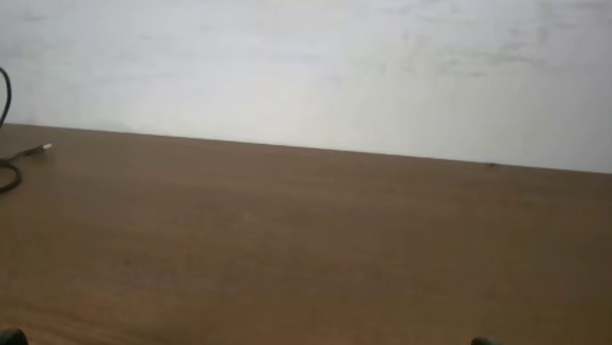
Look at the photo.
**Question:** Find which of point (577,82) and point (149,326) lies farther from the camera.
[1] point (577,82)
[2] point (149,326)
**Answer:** [1]

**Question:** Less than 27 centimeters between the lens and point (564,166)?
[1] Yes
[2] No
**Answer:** [2]

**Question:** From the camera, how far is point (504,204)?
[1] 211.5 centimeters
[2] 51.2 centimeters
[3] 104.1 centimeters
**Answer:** [2]

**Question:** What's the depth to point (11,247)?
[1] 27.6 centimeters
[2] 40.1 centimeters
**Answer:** [2]

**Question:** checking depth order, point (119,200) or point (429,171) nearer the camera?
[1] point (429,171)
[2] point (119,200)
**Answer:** [2]

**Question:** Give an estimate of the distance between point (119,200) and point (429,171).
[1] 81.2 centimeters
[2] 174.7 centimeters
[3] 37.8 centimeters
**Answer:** [3]

